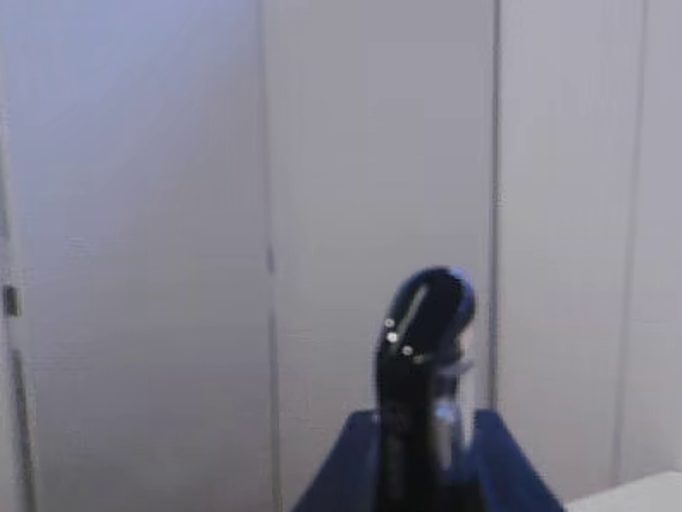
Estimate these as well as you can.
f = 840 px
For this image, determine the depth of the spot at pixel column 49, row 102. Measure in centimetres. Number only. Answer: 81.3
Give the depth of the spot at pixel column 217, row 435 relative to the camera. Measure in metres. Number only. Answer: 0.955
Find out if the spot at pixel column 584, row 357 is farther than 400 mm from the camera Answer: yes
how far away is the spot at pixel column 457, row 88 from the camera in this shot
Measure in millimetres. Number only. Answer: 979
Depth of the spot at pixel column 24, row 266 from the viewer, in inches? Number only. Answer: 32.8
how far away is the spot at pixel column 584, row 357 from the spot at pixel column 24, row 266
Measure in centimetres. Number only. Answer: 59.7
